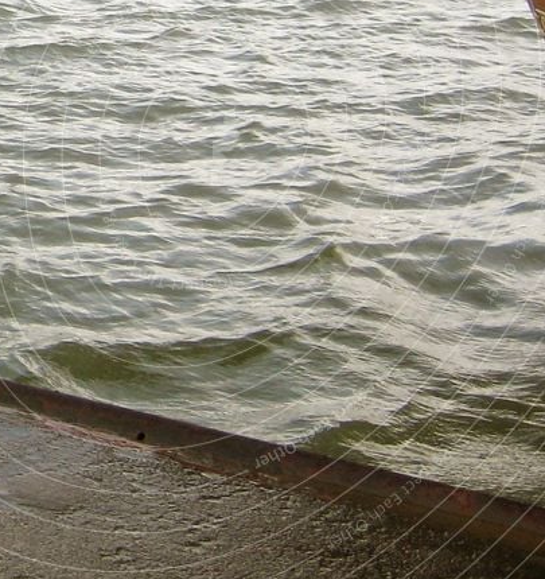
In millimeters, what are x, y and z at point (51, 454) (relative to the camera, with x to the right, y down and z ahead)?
(-512, 381, 3561)

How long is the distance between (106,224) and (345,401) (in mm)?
1796

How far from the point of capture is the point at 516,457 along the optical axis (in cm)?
508

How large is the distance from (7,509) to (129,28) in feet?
21.1

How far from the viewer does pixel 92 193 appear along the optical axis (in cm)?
722

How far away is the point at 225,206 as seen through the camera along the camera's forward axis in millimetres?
7147

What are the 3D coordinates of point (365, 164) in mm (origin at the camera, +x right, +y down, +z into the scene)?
(466, -624, 7662)

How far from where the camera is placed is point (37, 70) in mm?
8692

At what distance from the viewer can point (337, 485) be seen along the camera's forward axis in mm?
3437

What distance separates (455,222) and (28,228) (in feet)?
6.46

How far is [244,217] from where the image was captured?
7.08 metres

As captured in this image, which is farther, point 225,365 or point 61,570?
point 225,365

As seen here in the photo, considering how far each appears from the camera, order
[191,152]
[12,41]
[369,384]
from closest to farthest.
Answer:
1. [369,384]
2. [191,152]
3. [12,41]

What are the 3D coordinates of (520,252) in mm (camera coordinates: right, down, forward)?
(1114, -168, 6923)

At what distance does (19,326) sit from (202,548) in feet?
9.63

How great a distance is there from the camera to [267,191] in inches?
288

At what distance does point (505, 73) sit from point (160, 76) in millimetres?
2079

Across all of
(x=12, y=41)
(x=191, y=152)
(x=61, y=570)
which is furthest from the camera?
(x=12, y=41)

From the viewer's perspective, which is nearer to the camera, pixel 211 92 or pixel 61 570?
pixel 61 570

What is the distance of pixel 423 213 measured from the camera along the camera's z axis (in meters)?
7.21

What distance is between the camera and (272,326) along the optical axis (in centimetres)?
614

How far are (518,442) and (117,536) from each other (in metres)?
2.25

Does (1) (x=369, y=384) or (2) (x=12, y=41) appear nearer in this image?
(1) (x=369, y=384)
